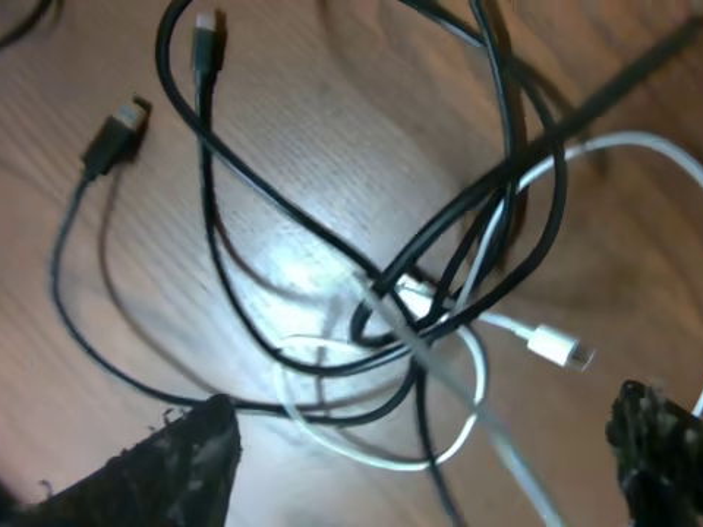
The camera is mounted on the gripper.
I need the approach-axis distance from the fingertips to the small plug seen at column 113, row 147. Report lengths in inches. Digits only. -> 7
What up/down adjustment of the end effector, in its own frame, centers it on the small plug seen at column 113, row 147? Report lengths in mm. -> up 25
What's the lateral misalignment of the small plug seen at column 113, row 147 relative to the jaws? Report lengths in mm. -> left 152
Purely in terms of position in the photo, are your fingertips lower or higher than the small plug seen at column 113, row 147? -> lower
